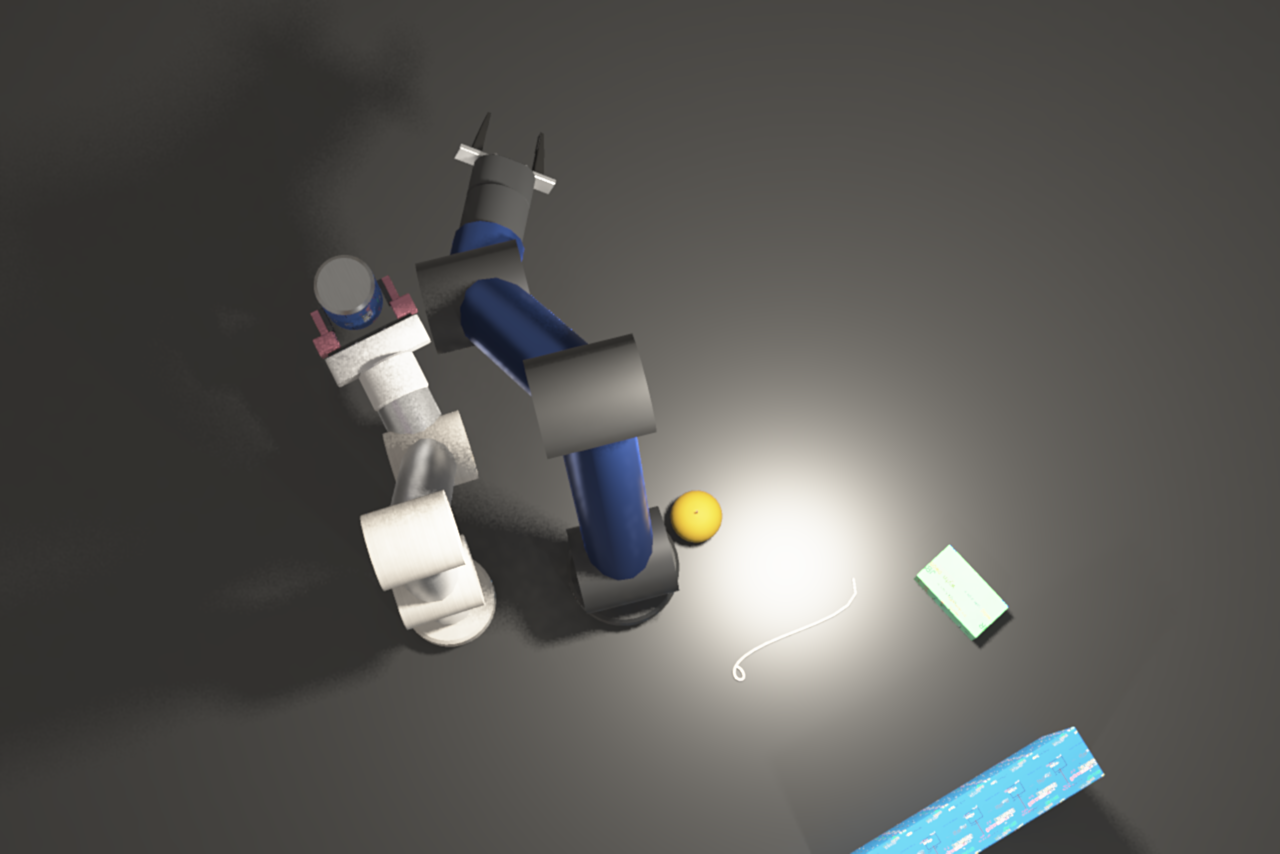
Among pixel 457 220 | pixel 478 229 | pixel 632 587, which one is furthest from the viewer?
pixel 457 220

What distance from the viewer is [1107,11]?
2.644 metres

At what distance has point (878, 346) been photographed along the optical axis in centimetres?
256.4

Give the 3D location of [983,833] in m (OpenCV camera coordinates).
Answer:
(0.357, 0.422, 2.264)

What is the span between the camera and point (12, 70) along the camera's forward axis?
2.636 meters

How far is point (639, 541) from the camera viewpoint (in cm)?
230.8

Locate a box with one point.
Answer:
[960, 592]

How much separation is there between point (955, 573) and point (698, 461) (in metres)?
0.323

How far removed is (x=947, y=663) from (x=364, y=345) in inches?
29.65

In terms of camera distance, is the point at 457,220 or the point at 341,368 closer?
the point at 341,368

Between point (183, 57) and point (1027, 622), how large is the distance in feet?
3.971

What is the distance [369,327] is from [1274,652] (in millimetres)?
1113

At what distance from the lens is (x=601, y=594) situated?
2383 millimetres

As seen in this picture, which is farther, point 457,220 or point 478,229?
point 457,220

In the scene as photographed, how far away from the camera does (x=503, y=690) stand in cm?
248.8

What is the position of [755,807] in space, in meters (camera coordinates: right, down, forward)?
(0.130, 0.430, 2.461)

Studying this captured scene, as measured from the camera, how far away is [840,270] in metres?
2.582

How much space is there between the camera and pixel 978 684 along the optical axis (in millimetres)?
2487
